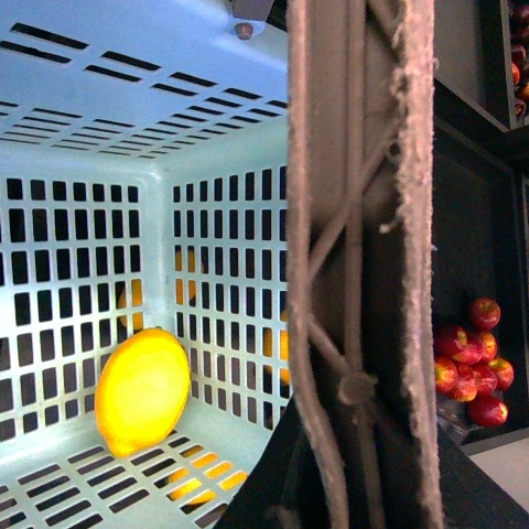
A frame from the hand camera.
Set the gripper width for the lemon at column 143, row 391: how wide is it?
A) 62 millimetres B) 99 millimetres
A

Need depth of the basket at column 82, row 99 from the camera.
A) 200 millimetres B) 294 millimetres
A

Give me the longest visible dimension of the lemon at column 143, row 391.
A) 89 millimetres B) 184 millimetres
A

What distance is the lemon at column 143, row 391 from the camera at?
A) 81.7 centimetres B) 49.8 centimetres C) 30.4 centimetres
C

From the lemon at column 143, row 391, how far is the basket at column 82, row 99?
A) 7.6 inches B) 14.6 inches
A

